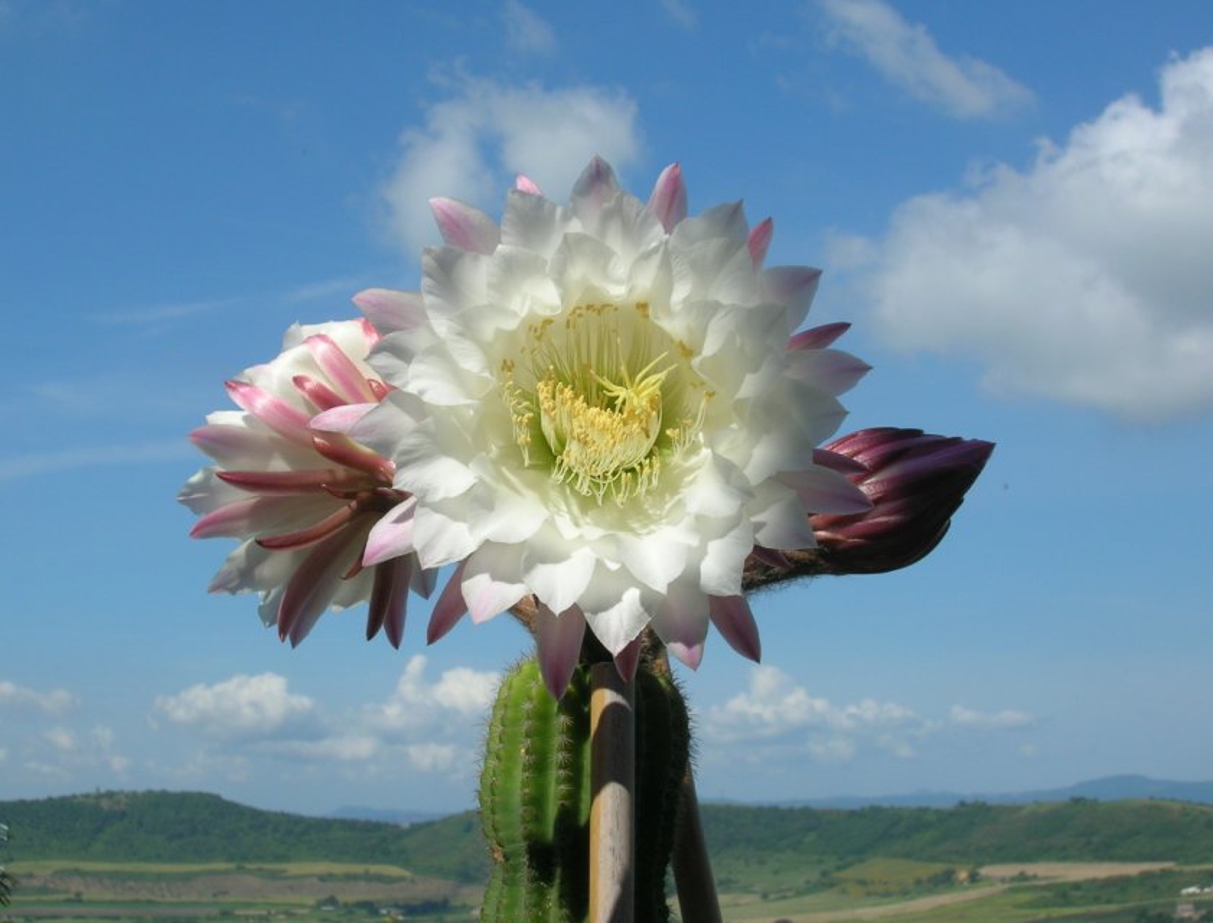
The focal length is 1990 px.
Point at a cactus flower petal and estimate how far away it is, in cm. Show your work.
Pixel: (558, 645)
Edge pixels: (556, 697), (560, 613)
Span in the image = √((560 − 556)² + (697 − 613)²) = 84 px
Actual span ≈ 2.5 cm
Distance from the camera = focal length × actual span ÷ span in the image = 1990 × 2.5 ÷ 84 = 59.2 cm
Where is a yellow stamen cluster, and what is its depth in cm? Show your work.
Pixel: (599, 400)
Edge pixels: (566, 315), (635, 495)
Span in the image = √((635 − 566)² + (495 − 315)²) = 193 px
Actual span ≈ 6.2 cm
Distance from the camera = focal length × actual span ÷ span in the image = 1990 × 6.2 ÷ 193 = 63.9 cm
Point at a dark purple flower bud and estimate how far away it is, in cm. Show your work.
Pixel: (896, 496)
Edge pixels: (822, 568), (974, 439)
Span in the image = √((974 − 822)² + (568 − 439)²) = 199 px
Actual span ≈ 6.6 cm
Distance from the camera = focal length × actual span ÷ span in the image = 1990 × 6.6 ÷ 199 = 66.0 cm
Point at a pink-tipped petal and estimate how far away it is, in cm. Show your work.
Pixel: (287, 480)
Edge pixels: (219, 479), (356, 479)
Span in the image = 356 − 219 = 137 px
Actual span ≈ 4.4 cm
Distance from the camera = focal length × actual span ÷ span in the image = 1990 × 4.4 ÷ 137 = 63.9 cm
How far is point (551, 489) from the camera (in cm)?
62.1
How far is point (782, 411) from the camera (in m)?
0.585
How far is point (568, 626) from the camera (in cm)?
58.7
